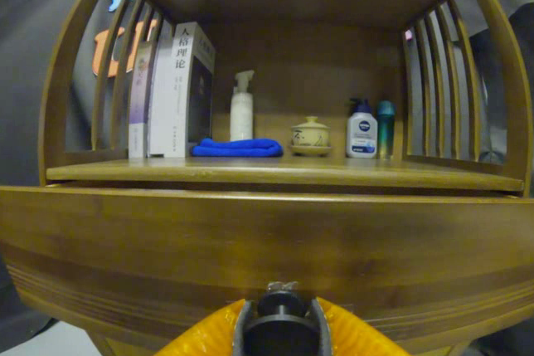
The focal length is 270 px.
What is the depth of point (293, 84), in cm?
51.2
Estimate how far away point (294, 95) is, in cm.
51.8
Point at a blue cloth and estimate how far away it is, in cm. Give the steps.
Position in the image: (257, 148)
Endpoints: (193, 147), (281, 147)
Apparent size = 281 - 193 = 88 px
Actual size ≈ 13.8 cm
Depth = focal length * actual size / apparent size = 270 * 13.8 / 88 = 42.3 cm
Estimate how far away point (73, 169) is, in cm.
21.0
